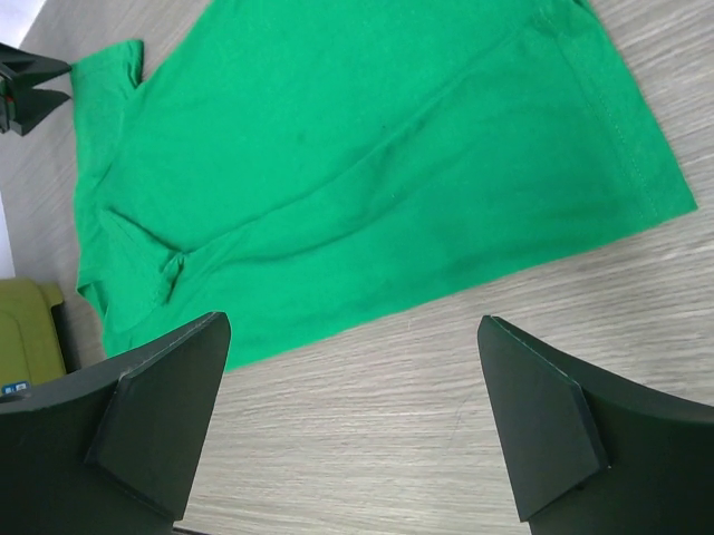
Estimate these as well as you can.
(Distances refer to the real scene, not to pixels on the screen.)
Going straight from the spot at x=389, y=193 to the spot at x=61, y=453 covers 0.25 m.
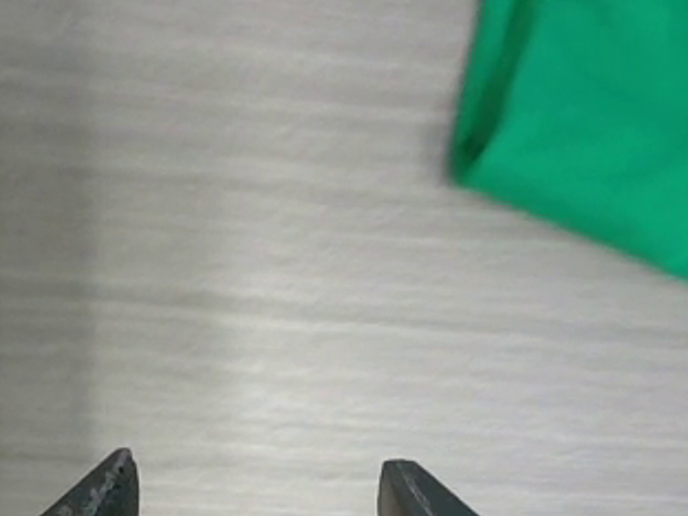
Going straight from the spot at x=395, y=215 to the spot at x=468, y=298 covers 0.05 m.
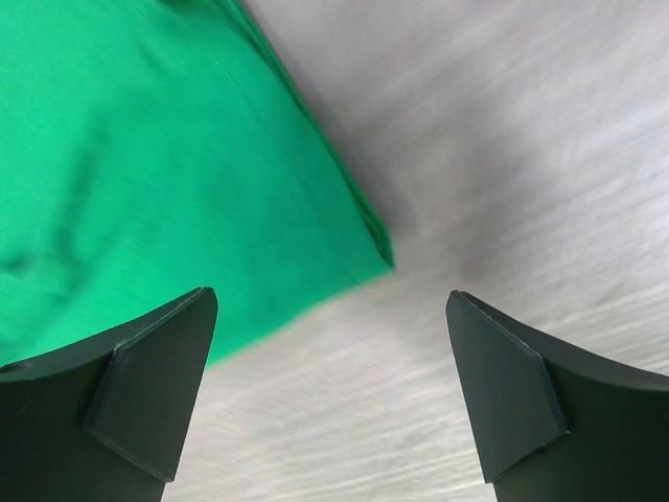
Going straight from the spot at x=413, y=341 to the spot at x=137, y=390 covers 0.11 m.
